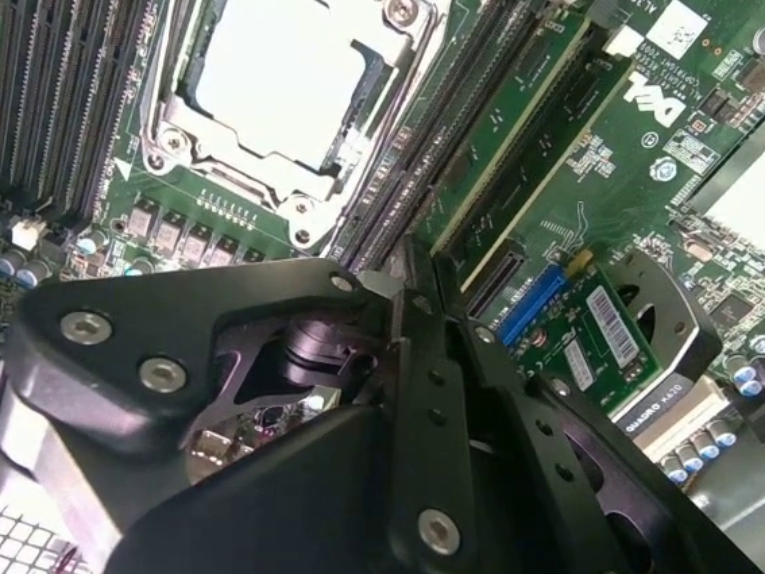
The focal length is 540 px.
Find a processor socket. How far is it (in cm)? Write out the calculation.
Position in the image: (298, 72)
Opposite edges: (193, 19), (395, 124)
Span in pixels = √((395 - 193)² + (124 - 19)²) = 228 px
Real span ≈ 6.7 cm
Depth = focal length × real span / span in pixels = 540 × 6.7 / 228 = 15.9 cm
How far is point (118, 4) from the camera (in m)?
0.156
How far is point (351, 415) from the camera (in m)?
0.088
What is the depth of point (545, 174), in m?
0.147
